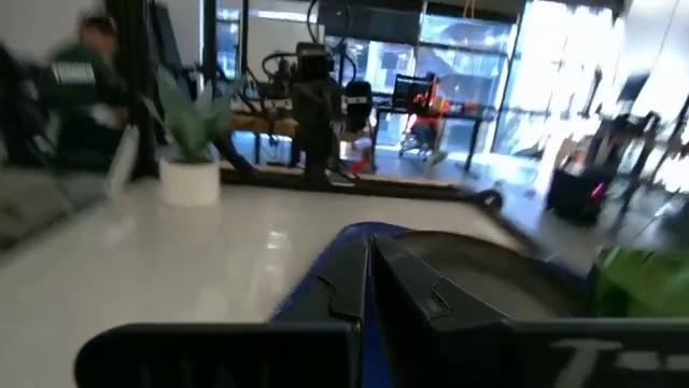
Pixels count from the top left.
What's the range from the camera to the spot at 76,100?
0.73 metres.
Camera distance of the spot at 669,312?
0.19 metres.
Depth of the spot at 594,35 from the viewer?
3.90 metres.
Can you tell how far the spot at 627,42 is from the camera?
3.66 metres.
Give me the depth of the spot at 525,182.
4.53 metres.
